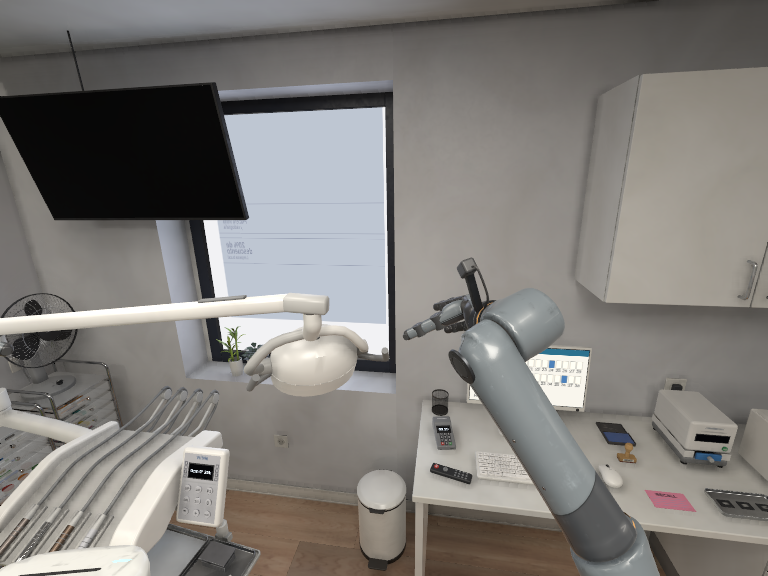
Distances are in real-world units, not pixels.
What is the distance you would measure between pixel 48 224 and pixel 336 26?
184.4 cm

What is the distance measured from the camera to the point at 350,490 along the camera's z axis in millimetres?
2184

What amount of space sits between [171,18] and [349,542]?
2.517 metres

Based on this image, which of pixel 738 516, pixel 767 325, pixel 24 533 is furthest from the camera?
pixel 767 325

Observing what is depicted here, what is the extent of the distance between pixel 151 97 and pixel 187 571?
1.612 metres

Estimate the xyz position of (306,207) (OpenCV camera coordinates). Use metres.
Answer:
(-0.417, -0.433, 1.986)

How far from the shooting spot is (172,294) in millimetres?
2017

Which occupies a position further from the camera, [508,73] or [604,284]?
[508,73]

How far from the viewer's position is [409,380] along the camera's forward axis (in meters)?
1.912

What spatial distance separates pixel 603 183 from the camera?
4.451ft

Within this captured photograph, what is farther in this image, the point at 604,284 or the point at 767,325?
the point at 767,325

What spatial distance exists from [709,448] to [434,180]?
1513mm

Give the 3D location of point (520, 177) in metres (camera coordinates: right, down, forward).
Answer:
(0.574, -0.465, 1.553)

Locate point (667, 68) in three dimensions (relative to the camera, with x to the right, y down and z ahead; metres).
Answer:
(1.050, -0.813, 1.367)

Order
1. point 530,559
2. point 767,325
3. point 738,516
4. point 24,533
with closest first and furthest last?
point 24,533, point 738,516, point 767,325, point 530,559

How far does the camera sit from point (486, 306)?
0.493 m

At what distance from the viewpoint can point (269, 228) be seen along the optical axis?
2.055 metres

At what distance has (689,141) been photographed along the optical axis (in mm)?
1135

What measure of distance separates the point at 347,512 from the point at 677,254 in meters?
2.068

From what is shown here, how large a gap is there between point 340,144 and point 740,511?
215.1 cm

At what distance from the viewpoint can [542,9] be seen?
136.8 centimetres

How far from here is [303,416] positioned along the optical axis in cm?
208.6

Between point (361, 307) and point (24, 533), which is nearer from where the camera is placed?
point (24, 533)
